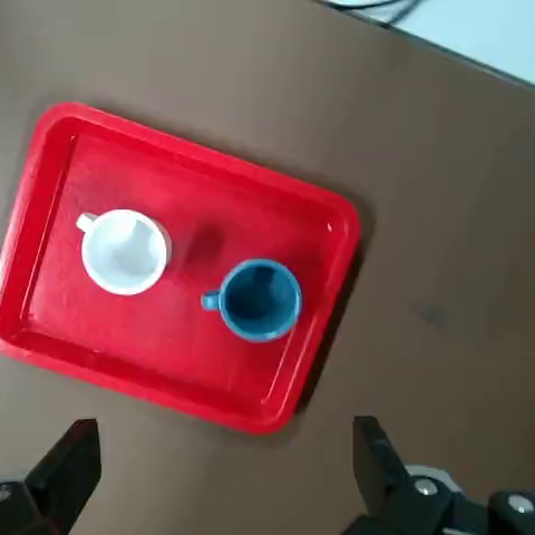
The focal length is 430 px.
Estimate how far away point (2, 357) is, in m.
0.468
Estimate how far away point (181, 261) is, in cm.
46.0
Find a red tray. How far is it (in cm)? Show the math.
Location: (152, 346)
Edges: (11, 218), (325, 326)
Apparent size = sqrt((325 - 11)**2 + (326 - 218)**2) = 332 px
Physical size ~ 33.0 cm
Distance from the camera = focal length * physical size / apparent size = 430 * 33.0 / 332 = 42.7 cm
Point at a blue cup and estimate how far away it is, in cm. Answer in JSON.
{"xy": [258, 298], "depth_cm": 46.4}
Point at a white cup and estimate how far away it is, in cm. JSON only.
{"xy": [126, 245], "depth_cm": 44.3}
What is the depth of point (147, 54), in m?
0.431
